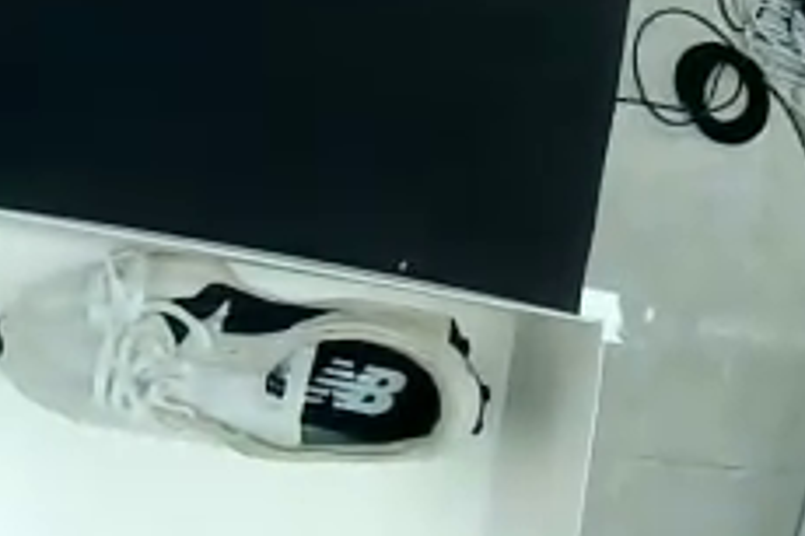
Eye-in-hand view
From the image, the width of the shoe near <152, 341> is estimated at 84 millimetres.
